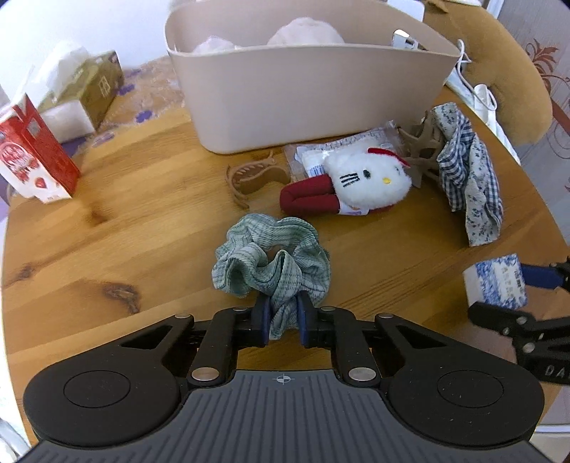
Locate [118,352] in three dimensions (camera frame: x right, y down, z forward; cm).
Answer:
(-4.8, 3.5, 6.1)

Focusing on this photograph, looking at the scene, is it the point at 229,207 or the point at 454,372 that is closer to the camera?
the point at 454,372

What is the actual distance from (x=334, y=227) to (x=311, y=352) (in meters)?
0.103

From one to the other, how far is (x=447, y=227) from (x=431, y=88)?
148mm

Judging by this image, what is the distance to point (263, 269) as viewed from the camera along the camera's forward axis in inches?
5.45

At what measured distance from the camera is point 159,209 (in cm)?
22.4

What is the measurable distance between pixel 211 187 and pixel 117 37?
36.2 centimetres

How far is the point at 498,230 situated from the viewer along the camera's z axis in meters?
0.208

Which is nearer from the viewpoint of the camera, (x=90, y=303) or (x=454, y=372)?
(x=454, y=372)

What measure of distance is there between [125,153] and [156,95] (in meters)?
0.114

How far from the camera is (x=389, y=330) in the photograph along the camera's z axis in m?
0.079

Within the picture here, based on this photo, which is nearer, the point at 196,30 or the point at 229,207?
the point at 229,207

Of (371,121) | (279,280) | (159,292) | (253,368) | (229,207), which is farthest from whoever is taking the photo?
(371,121)

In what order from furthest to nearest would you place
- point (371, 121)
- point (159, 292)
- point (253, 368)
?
point (371, 121) > point (159, 292) > point (253, 368)

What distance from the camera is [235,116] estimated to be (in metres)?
0.199

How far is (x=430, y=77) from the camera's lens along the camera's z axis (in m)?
0.200

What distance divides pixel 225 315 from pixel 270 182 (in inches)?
6.33

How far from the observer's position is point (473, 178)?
0.173 metres

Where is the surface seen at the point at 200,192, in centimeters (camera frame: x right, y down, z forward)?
(-7.5, -3.7, 23.2)

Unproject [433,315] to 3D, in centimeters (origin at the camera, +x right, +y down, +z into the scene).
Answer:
(12.5, 6.9, 18.7)

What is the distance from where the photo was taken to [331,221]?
0.222 meters

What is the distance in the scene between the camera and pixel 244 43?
0.296 metres

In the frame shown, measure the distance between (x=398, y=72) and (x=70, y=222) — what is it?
35.4cm
